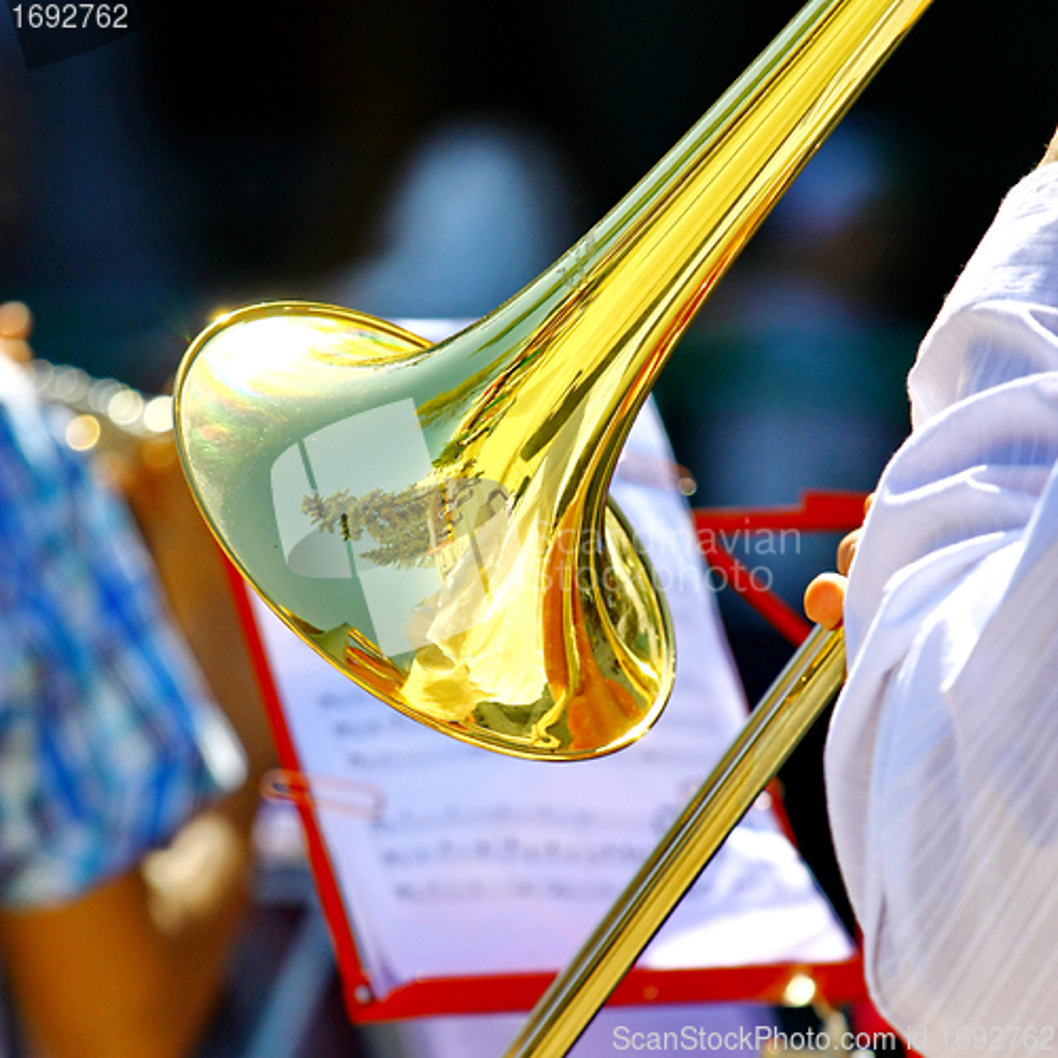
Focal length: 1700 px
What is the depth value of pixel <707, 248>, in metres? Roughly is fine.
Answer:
It's about 0.52 metres away.
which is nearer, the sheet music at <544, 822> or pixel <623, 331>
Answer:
That's pixel <623, 331>.
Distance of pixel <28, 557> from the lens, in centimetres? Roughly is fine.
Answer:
It's roughly 94 centimetres from the lens.
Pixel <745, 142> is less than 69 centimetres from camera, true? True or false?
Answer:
true
